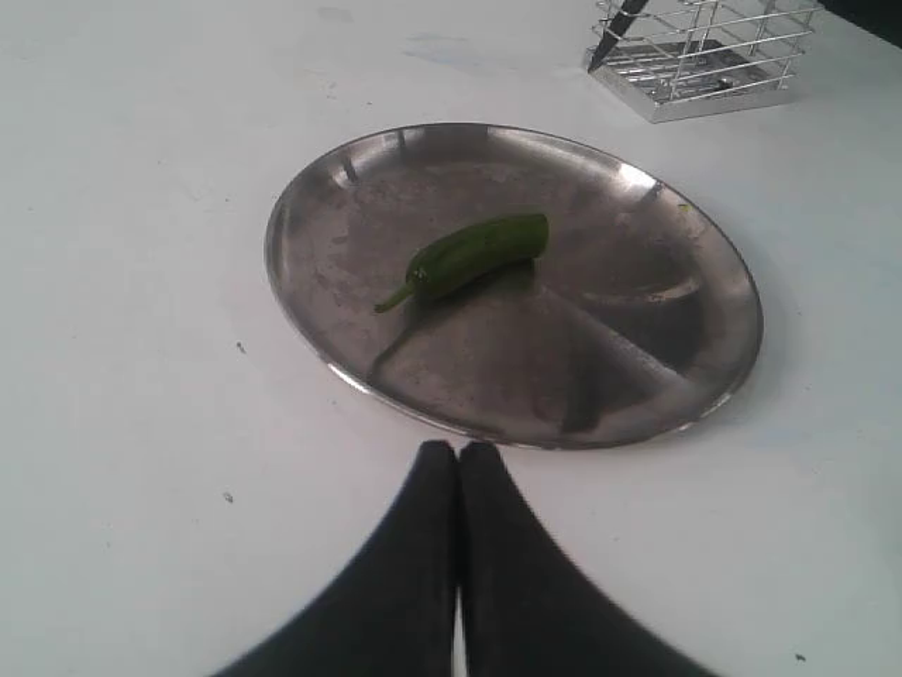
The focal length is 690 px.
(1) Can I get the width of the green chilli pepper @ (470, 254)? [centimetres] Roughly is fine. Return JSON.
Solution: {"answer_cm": 3}
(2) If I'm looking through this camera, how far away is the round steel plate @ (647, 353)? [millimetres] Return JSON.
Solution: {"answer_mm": 333}
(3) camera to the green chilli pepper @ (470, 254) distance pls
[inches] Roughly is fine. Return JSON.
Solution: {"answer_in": 13}
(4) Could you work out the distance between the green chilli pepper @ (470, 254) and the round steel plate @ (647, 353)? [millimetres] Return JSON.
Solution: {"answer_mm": 98}
